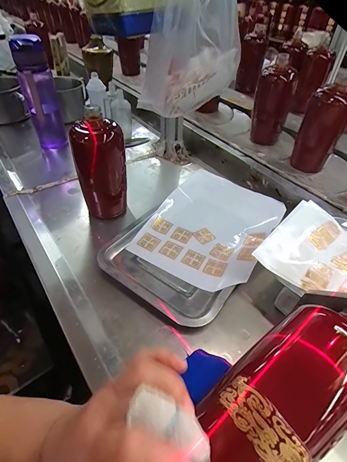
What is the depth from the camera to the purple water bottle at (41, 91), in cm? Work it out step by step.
Opposite edges: (22, 34), (56, 149)
Actual size across the view ≈ 27.8 cm
Size in pixels = √((56 − 22)² + (149 − 34)²) = 120 px
Focal length ≈ 260 px
Depth = focal length × actual size / size in pixels = 260 × 27.8 / 120 = 60.2 cm
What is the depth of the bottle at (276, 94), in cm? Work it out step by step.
Opposite edges: (284, 53), (261, 145)
Actual size across the view ≈ 22.8 cm
Size in pixels = √((284 − 261)² + (145 − 53)²) = 95 px
Depth = focal length × actual size / size in pixels = 260 × 22.8 / 95 = 62.4 cm
